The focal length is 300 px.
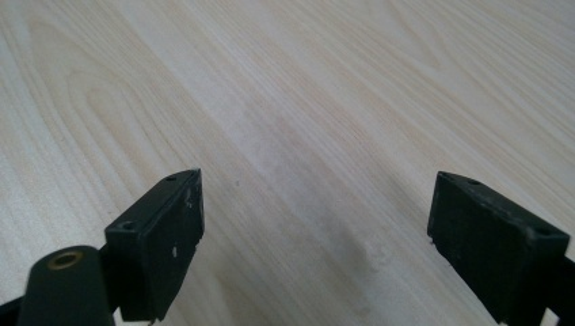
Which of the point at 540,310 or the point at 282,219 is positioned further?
the point at 282,219

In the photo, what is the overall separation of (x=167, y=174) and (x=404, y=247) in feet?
0.350

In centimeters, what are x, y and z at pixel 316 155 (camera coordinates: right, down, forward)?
(1.4, -0.3, 13.9)

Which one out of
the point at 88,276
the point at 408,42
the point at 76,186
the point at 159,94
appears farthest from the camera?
the point at 408,42

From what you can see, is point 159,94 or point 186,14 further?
point 186,14

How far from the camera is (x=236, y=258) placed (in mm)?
115

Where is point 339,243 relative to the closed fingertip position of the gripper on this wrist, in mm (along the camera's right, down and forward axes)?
(13, 28, 12)

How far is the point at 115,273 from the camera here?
6.1 centimetres

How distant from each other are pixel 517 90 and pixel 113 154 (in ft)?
0.744

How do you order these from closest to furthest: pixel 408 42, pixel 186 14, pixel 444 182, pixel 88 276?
1. pixel 88 276
2. pixel 444 182
3. pixel 186 14
4. pixel 408 42

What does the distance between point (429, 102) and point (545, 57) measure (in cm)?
10.8

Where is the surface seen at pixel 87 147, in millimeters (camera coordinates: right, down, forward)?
(-83, -6, 122)

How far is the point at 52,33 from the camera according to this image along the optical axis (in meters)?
0.141

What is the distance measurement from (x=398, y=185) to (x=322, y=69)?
0.073 m

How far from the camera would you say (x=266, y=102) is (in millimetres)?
146

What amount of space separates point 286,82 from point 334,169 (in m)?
0.052

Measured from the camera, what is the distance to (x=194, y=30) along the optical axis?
15.6 centimetres

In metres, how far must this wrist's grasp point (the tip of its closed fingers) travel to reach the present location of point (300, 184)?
0.020

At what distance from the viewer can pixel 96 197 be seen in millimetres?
115

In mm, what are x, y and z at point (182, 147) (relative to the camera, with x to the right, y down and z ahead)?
(-46, -7, 129)

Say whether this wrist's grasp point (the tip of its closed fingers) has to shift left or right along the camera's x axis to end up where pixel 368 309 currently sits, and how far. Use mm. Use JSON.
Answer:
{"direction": "right", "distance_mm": 23}

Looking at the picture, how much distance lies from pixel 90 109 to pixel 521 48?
261 millimetres

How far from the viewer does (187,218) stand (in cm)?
7.9

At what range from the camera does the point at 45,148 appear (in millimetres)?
119

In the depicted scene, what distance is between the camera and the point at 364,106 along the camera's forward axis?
155 mm

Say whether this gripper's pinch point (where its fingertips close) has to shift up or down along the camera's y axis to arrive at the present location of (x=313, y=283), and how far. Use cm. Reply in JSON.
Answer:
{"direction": "down", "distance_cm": 4.1}

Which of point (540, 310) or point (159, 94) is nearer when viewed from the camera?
point (540, 310)
